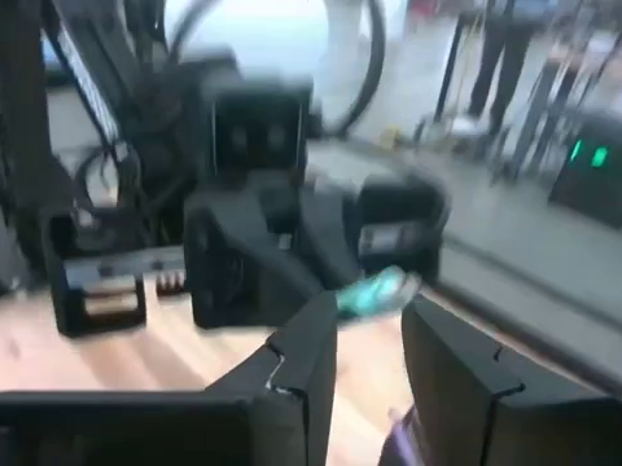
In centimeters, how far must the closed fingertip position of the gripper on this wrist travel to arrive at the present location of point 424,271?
13.3

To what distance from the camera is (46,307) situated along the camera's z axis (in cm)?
53.7

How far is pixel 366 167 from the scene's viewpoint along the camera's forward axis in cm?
294.1

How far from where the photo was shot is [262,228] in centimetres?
16.7

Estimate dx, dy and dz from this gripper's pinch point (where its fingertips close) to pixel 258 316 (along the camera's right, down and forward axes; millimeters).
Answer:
(-35, 12, 51)

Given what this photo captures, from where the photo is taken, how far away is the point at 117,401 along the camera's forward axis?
3.6cm

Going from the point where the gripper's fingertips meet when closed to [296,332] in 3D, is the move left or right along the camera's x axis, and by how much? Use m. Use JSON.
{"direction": "left", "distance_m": 0.019}

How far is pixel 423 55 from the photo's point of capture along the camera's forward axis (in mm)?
3528

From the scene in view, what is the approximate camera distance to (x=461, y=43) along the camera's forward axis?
316.1 cm

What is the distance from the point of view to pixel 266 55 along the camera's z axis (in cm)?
48.5

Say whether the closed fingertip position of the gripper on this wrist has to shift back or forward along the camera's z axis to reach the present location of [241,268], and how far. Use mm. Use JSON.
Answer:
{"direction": "forward", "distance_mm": 57}

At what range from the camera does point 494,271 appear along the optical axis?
6.861 ft

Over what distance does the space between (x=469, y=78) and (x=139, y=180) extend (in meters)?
3.42

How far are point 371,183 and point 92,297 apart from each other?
0.14m

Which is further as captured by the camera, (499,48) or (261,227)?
(499,48)

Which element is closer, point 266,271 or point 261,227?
point 266,271

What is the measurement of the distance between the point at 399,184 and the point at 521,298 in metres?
1.98

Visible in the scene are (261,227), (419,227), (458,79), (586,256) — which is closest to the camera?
(261,227)

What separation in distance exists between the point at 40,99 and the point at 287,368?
507 mm

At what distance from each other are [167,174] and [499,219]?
2581 mm

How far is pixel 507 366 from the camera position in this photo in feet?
0.21

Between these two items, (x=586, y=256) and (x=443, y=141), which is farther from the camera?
(x=443, y=141)

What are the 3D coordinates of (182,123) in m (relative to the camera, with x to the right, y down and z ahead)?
(-0.074, -0.063, 0.247)

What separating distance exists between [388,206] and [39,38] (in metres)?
0.38

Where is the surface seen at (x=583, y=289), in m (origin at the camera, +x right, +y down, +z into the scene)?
(1.350, 0.279, 2.003)

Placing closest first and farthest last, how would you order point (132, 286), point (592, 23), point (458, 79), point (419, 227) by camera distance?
point (132, 286)
point (419, 227)
point (592, 23)
point (458, 79)

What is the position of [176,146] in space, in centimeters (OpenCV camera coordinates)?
(-7.9, -5.1, 25.3)
